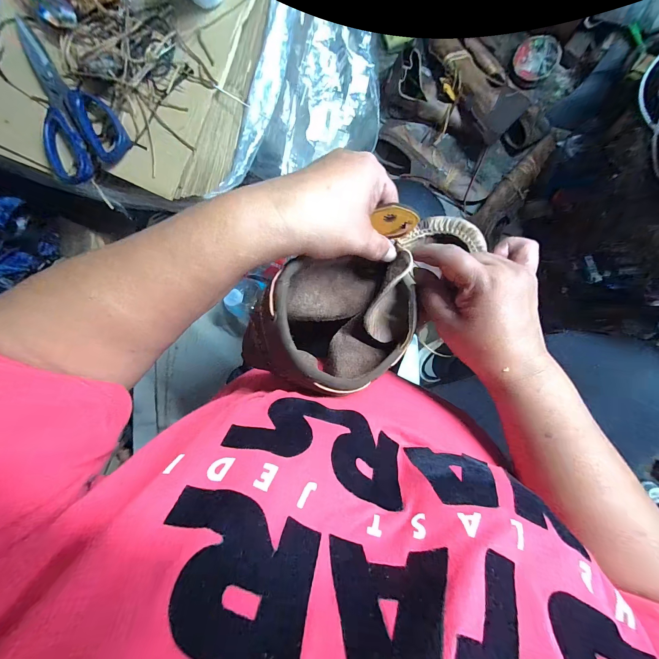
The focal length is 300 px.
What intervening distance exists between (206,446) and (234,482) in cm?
3.0

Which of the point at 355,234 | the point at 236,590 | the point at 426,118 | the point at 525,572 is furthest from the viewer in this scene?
the point at 426,118

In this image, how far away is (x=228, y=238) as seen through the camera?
0.177 metres

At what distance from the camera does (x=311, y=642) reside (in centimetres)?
11.4

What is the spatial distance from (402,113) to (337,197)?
66.3 centimetres

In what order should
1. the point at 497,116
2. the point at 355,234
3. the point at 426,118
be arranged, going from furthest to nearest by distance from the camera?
the point at 426,118, the point at 497,116, the point at 355,234

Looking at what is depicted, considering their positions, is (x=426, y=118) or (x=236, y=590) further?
(x=426, y=118)

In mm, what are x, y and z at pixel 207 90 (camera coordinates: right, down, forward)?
(-121, -239, 303)

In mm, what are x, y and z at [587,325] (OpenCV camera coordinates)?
(578, -9, 681)

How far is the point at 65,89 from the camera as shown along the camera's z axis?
31.0 cm

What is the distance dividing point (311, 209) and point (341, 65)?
33.1cm

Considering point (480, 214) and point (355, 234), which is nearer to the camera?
point (355, 234)

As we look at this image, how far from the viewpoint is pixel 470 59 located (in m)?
0.632

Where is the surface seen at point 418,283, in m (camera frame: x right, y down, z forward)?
(0.079, -0.041, 0.269)

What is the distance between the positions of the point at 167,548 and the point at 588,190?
82.4 cm

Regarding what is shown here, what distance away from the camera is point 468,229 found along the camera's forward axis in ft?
0.889

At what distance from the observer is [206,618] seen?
10.8 centimetres

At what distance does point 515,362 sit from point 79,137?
1.500 feet

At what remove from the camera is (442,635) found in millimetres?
112

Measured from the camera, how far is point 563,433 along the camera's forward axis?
8.65 inches

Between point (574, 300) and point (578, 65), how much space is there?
0.497 metres

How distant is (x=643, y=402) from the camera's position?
2.056 feet

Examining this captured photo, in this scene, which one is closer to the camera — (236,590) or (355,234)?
(236,590)
